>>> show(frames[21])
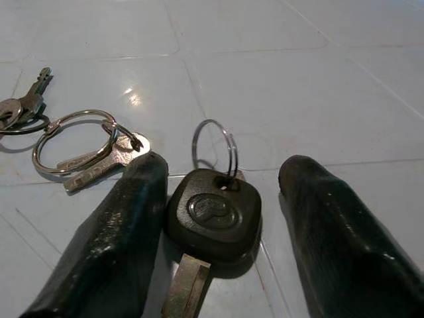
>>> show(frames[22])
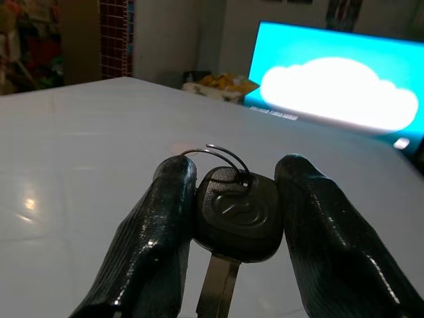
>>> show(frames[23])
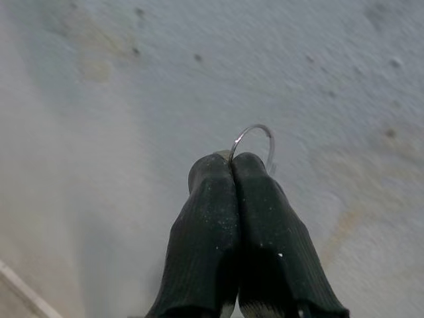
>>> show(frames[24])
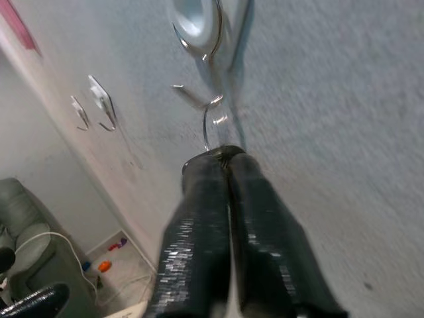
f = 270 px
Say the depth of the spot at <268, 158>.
12.6 centimeters.
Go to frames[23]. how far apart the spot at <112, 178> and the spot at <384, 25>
28.4 centimeters.
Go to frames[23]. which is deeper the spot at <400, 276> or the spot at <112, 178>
The spot at <112, 178>.
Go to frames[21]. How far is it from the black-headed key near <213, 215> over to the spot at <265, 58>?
14.8 centimeters.
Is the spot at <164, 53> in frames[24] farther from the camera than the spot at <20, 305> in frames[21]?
Yes.
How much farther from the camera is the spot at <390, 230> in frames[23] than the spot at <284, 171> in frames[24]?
3.9 centimeters.
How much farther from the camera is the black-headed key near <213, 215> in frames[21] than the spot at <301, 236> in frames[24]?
2.3 centimeters.
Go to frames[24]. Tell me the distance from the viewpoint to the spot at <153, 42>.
15.7 centimeters.
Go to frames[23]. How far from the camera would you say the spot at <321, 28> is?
14.0 centimeters.
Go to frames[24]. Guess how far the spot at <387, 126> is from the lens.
7.6 centimeters.
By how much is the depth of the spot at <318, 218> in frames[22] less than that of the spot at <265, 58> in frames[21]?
13.0 centimeters.
